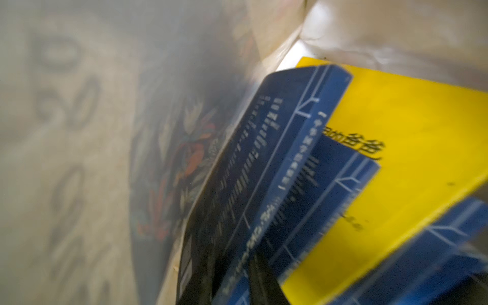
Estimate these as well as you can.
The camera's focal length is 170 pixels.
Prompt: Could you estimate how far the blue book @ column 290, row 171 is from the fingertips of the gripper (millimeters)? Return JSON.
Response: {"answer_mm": 51}

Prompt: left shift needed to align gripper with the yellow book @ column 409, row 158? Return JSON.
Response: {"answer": false}

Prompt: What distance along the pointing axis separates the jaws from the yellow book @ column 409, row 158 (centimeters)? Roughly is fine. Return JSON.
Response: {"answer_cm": 2}

